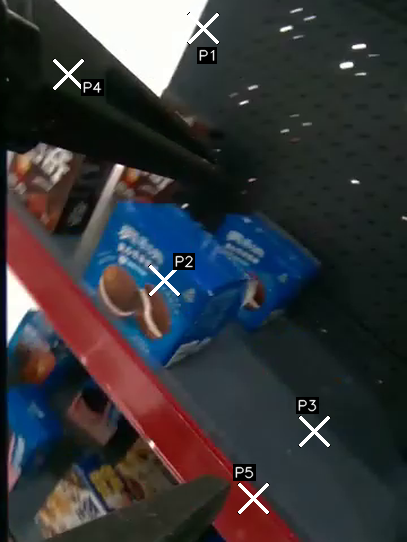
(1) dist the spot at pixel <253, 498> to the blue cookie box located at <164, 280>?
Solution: 173 millimetres
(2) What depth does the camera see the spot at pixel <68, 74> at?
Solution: 72 millimetres
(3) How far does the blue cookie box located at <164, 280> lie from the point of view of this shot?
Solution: 280 millimetres
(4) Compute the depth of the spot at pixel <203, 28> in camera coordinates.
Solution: 569 millimetres
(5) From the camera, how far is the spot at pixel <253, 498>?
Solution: 254 millimetres
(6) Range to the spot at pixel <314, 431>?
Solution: 347 millimetres
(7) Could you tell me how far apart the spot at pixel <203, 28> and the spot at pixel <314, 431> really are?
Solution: 569 millimetres
